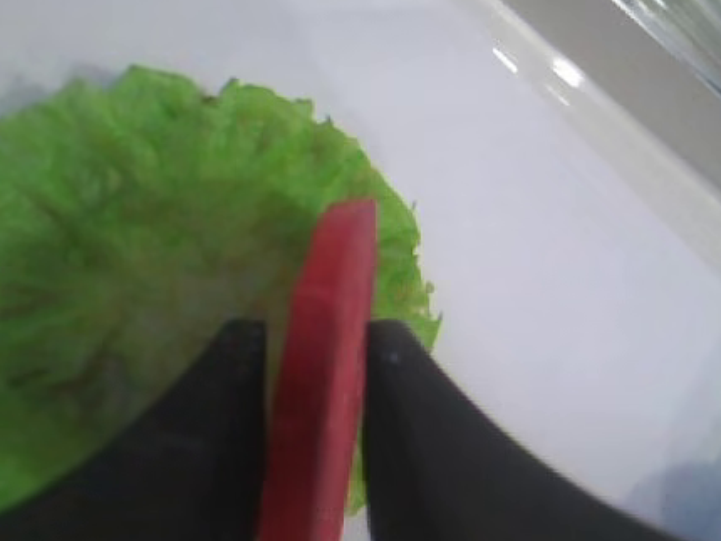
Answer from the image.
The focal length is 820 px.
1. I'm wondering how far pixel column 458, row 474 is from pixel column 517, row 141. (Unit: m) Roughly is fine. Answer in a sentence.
I'd say 0.17 m.
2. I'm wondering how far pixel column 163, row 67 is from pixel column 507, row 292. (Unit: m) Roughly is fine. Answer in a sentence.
I'd say 0.11 m.
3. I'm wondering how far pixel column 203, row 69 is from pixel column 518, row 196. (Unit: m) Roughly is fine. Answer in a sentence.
I'd say 0.10 m.
